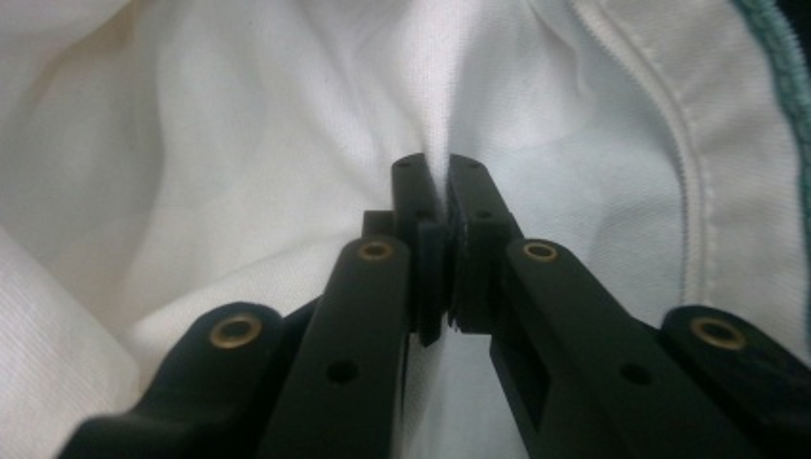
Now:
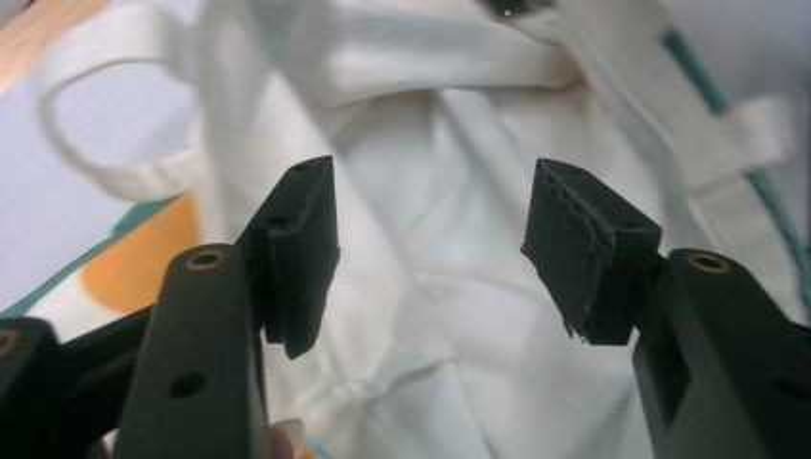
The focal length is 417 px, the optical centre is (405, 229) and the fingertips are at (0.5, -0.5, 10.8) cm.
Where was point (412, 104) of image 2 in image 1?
[104, 54]
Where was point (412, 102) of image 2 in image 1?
[106, 51]
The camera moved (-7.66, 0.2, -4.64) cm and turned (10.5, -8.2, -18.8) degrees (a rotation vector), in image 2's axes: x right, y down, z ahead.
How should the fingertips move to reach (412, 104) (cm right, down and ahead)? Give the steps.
Match in image 1: (104, 54)
Lens distortion: small
With the camera's turn undone = (104, 54) rotated by (-10.5, 8.2, 18.8) degrees = (252, 82)
Disparity in x = 252 − 412 = -160 px
Pixels from centre = 252 − 405 = -153 px
Depth = (focal length × move right − pixels from centre × move ahead) ÷ disparity = (417 × (-7.66) − (-153) × (-4.64)) ÷ (-160) = (-3194.22 − 709.92) ÷ (-160) = -3904.14 ÷ (-160) = 24.4 cm
Right of the camera = (x − centre x) × depth ÷ focal length = (412 − 405) × 24.4 ÷ 417 = 0.4 cm
Down from the camera = (y − centre y) × depth ÷ focal length = (104 − 229) × 24.4 ÷ 417 = -7.3 cm
From the fingertips = (right, down, depth) − fingertips = (0.4, -7.3, 24.4) − (0.5, -0.5, 10.8) = (-0.1, -6.8, 13.6) cm
Between the fingers? no
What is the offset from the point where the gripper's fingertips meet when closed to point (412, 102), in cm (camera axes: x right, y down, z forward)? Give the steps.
Match in image 1: (106, 51)
Lens distortion: small
With the camera's turn undone = (106, 51) rotated by (-10.5, 8.2, 18.8) degrees = (254, 80)
Disparity in x = 254 − 412 = -158 px
Pixels from centre = 254 − 405 = -151 px
Depth = (focal length × move right − pixels from centre × move ahead) ÷ disparity = (417 × (-7.66) − (-151) × (-4.64)) ÷ (-158) = (-3194.22 − 700.64) ÷ (-158) = -3894.86 ÷ (-158) = 24.7 cm
Right of the camera = (x − centre x) × depth ÷ focal length = (412 − 405) × 24.7 ÷ 417 = 0.4 cm
Down from the camera = (y − centre y) × depth ÷ focal length = (102 − 229) × 24.7 ÷ 417 = -7.5 cm
From the fingertips = (right, down, depth) − fingertips = (0.4, -7.5, 24.7) − (0.5, -0.5, 10.8) = (-0.1, -7.0, 13.9) cm
Between the fingers? no
